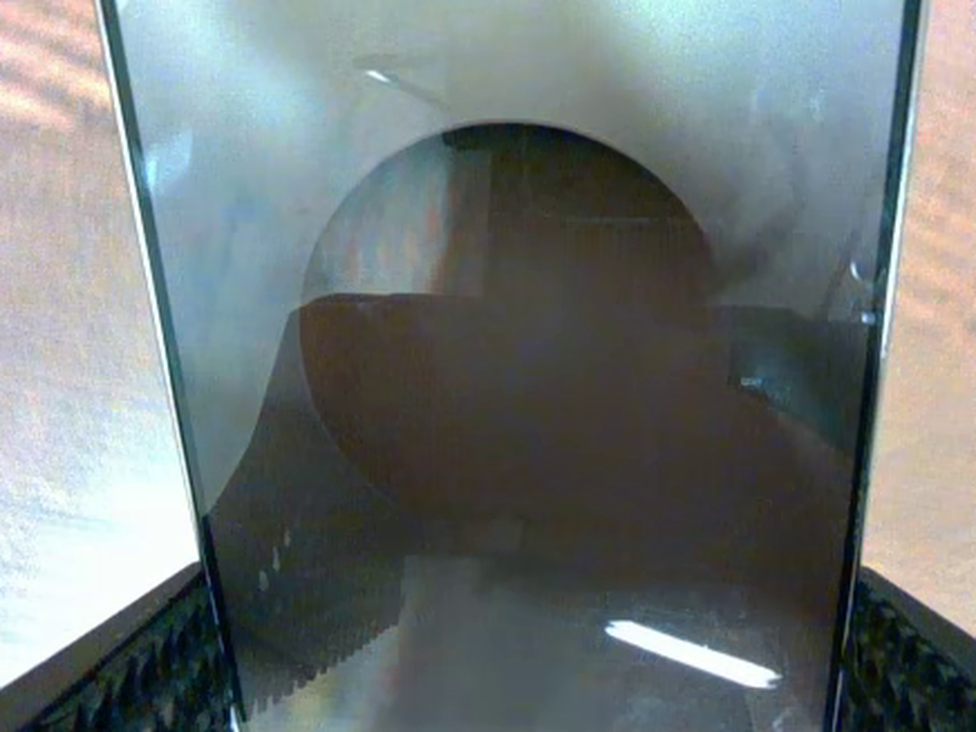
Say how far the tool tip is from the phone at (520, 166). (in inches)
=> Distance is 2.2 in.
